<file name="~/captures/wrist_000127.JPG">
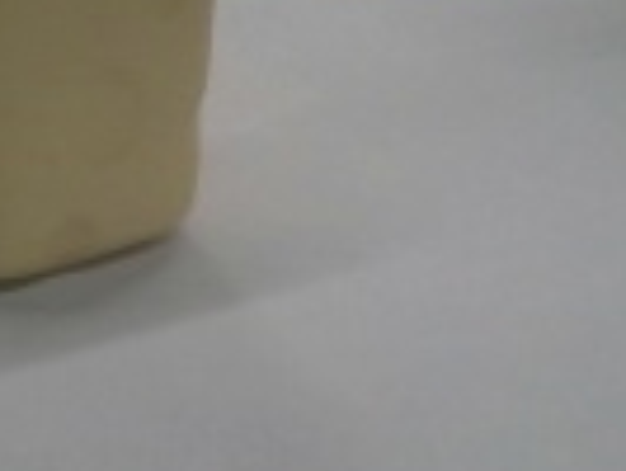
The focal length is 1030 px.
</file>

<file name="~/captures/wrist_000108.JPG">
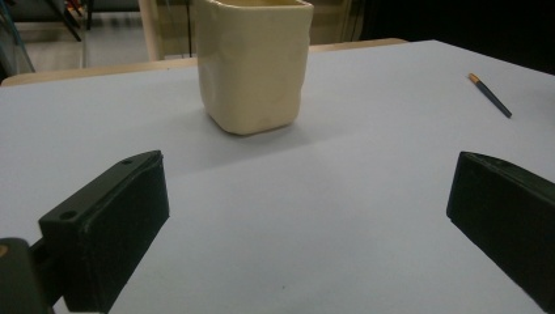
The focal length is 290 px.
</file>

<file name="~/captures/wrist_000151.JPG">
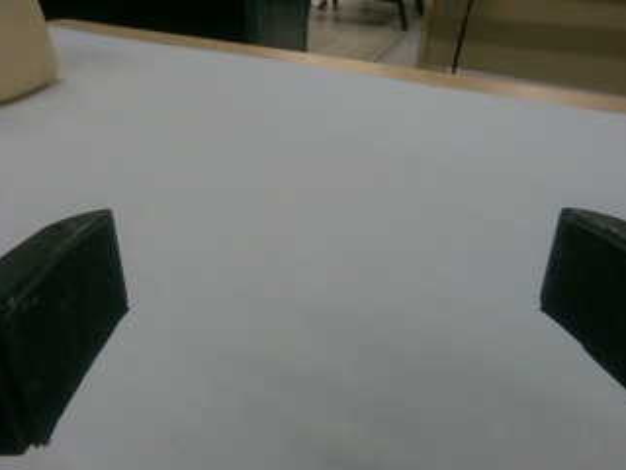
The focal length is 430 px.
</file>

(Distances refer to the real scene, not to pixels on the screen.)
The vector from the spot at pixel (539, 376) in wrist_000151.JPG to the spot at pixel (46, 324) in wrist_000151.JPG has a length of 163 mm.
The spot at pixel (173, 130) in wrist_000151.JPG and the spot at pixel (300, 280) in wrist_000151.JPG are 185 mm apart.
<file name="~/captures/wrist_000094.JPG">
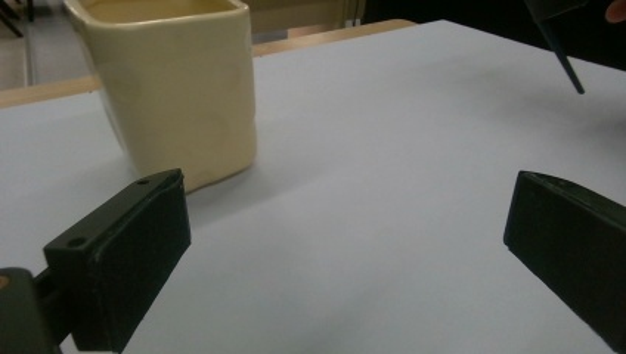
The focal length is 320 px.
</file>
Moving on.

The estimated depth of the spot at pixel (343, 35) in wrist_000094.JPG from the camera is 567 mm.
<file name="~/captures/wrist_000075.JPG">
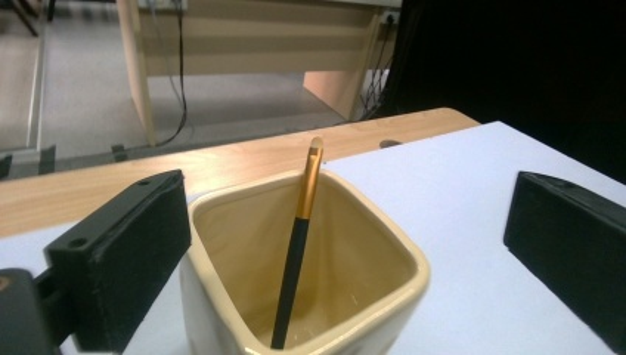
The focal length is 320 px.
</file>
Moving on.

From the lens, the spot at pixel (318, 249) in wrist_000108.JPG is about 176 mm away.
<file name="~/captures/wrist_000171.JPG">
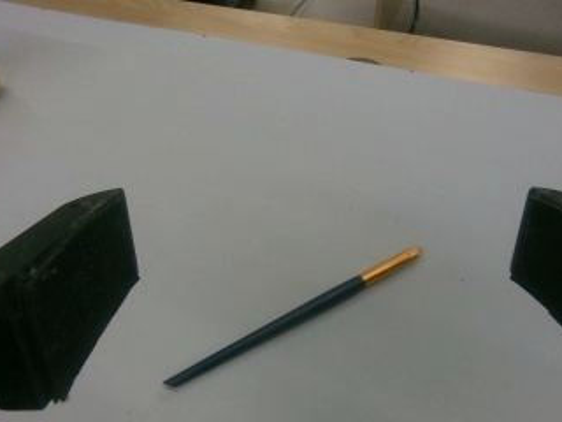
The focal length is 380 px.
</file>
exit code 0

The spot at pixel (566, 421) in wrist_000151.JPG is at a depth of 147 mm.
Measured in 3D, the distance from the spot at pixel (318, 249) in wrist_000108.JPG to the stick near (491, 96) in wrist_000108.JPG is 371 mm.
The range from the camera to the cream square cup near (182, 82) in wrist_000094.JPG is 170 mm.
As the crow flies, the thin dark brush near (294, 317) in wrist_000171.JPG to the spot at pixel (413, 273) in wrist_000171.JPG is 70 mm.
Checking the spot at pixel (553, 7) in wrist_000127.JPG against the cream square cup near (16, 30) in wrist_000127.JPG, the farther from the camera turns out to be the spot at pixel (553, 7) in wrist_000127.JPG.
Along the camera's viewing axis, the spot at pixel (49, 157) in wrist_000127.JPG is 250 mm out.
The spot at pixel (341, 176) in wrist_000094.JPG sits 245 mm from the camera.
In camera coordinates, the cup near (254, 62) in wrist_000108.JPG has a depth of 224 mm.
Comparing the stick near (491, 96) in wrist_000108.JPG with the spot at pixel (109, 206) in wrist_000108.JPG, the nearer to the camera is the spot at pixel (109, 206) in wrist_000108.JPG.
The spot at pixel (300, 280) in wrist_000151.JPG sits 199 mm from the camera.
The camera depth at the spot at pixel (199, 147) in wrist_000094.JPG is 199 mm.
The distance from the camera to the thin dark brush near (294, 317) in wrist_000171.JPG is 192 mm.
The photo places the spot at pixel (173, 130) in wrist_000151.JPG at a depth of 318 mm.
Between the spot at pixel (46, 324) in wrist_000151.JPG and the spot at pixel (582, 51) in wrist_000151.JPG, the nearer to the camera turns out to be the spot at pixel (46, 324) in wrist_000151.JPG.
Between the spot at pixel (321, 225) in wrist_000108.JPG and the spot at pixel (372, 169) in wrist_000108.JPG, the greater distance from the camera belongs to the spot at pixel (372, 169) in wrist_000108.JPG.
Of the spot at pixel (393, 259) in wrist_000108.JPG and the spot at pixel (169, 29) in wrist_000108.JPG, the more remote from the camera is the spot at pixel (169, 29) in wrist_000108.JPG.
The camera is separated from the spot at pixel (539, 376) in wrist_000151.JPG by 160 mm.
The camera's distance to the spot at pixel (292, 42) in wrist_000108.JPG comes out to 231 mm.
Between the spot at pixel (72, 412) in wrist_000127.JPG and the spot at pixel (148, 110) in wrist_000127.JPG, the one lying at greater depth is the spot at pixel (148, 110) in wrist_000127.JPG.
